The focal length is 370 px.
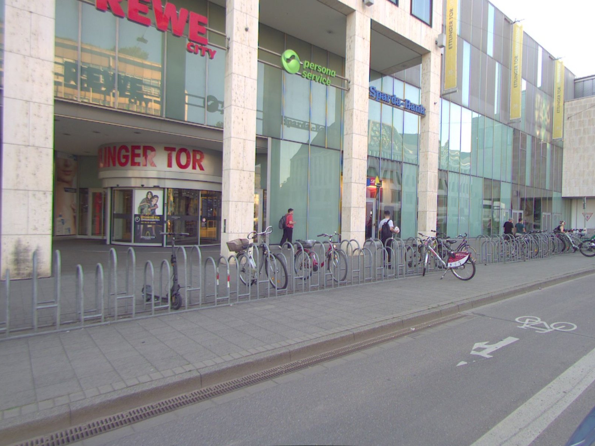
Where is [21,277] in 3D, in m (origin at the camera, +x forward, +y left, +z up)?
(8.07, 5.81, -1.10)

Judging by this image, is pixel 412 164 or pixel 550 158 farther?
pixel 550 158

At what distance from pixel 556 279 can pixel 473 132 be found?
1944 centimetres

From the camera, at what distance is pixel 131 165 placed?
50.0 feet

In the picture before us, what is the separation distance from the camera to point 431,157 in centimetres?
1711

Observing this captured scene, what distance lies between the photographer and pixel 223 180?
11.2 metres

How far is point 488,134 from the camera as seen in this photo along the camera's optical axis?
89.1 ft

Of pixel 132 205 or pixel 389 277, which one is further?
pixel 132 205

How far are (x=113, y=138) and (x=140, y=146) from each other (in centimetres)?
96

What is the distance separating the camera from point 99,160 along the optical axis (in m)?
16.3

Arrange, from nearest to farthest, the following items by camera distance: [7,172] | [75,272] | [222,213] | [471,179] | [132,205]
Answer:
[7,172] < [75,272] < [222,213] < [132,205] < [471,179]

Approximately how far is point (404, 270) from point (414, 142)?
43.2 feet

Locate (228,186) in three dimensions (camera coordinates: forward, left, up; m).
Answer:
(11.03, 2.04, 1.04)

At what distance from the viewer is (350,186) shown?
46.2 feet

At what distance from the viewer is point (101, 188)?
63.5 feet

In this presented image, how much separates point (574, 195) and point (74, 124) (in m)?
46.3

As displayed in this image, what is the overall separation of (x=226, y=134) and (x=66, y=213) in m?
12.4

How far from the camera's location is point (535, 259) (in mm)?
13381

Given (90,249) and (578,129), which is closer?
(90,249)

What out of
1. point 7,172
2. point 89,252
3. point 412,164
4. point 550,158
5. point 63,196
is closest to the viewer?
point 7,172

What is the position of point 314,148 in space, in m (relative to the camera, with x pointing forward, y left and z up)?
(17.09, -0.80, 3.33)

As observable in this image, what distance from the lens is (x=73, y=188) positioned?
19406 millimetres

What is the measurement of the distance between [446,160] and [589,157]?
23.2 meters
